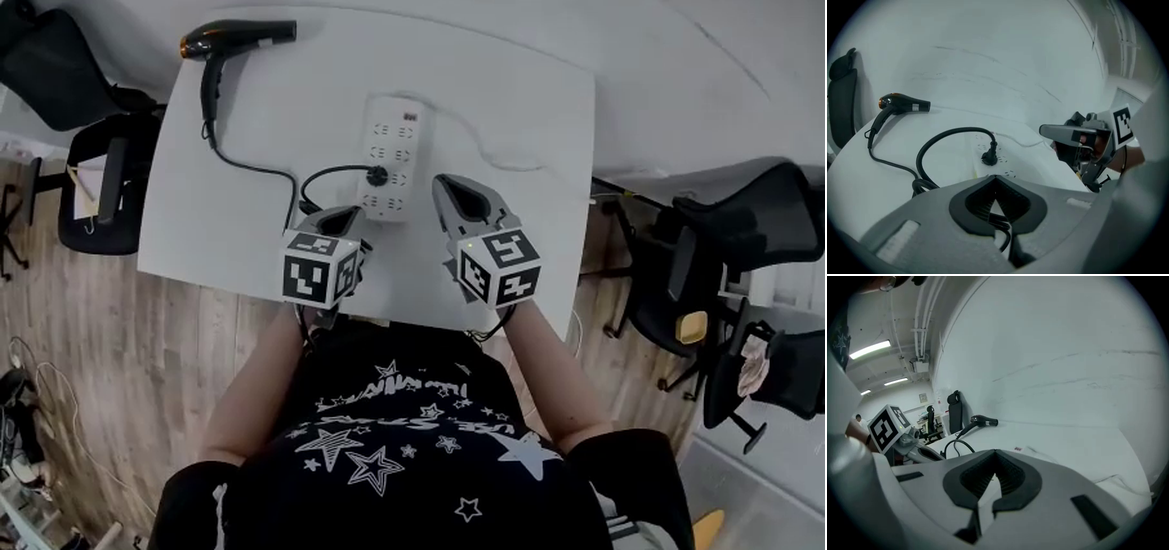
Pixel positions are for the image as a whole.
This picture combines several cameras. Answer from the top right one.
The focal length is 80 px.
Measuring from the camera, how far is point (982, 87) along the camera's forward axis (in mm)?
397

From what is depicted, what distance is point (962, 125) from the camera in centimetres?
30.7

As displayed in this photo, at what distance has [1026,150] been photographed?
1.052 ft

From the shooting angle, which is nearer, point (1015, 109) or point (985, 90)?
point (985, 90)

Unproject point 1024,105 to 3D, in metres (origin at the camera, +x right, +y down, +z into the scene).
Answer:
(0.185, -0.222, 0.538)

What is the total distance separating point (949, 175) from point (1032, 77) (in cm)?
63.1

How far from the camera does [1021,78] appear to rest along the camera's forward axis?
42.1 cm

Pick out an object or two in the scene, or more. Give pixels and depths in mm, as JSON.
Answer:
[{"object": "plug", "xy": [990, 157], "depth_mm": 164}]

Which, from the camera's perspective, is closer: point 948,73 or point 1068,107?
point 948,73

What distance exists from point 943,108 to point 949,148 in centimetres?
30.1

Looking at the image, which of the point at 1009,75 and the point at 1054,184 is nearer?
the point at 1054,184

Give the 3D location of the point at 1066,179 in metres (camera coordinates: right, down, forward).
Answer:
(0.272, 0.174, 0.238)

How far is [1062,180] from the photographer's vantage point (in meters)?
0.231

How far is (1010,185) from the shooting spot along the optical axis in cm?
7.6

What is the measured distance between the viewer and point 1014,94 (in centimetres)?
47.3

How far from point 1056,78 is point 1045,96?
0.603 feet

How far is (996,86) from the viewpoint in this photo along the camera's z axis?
1.353 ft

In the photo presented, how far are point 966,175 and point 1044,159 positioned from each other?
0.304 metres
